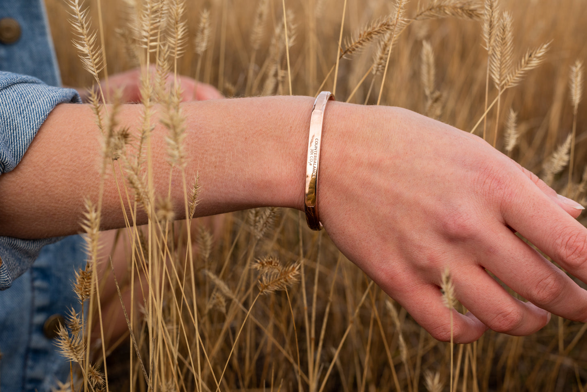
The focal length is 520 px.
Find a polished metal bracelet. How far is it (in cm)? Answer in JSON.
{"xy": [315, 159], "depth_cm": 23.4}
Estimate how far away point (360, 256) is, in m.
0.24
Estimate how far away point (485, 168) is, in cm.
22.3
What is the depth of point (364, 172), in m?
0.23
